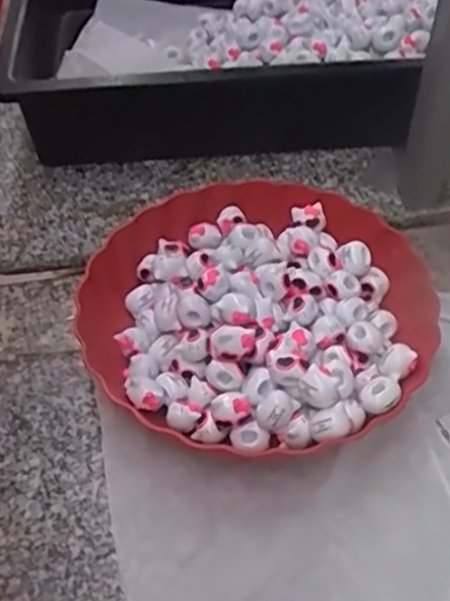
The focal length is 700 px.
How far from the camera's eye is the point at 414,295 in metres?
0.511

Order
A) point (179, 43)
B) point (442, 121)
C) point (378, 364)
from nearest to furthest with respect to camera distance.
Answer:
point (378, 364) < point (442, 121) < point (179, 43)

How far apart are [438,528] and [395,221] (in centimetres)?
28.3

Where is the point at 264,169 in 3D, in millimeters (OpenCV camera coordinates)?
(36, -120, 653)

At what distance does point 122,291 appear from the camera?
1.754 feet

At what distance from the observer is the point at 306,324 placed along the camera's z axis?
49.9cm

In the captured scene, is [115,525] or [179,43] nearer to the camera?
[115,525]

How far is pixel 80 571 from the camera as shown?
1.347ft

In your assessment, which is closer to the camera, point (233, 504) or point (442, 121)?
point (233, 504)

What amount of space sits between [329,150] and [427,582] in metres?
0.406

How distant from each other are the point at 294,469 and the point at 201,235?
0.687 ft

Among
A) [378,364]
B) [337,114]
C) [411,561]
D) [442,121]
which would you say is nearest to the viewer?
[411,561]

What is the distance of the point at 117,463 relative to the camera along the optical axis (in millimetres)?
455

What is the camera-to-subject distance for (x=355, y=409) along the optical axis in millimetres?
443

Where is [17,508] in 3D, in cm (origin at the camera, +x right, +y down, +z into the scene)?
(-13.5, 13.5, 44.0)

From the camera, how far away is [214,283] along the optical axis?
48.7 cm

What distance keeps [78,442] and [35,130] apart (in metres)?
0.304

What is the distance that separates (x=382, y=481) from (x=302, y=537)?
0.066 m

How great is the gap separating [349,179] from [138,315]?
0.247 m

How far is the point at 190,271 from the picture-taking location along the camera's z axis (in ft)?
1.716

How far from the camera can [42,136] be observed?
637 millimetres

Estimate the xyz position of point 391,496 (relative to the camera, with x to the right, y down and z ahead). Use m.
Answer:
(0.106, 0.125, 0.439)

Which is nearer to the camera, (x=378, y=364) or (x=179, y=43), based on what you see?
(x=378, y=364)
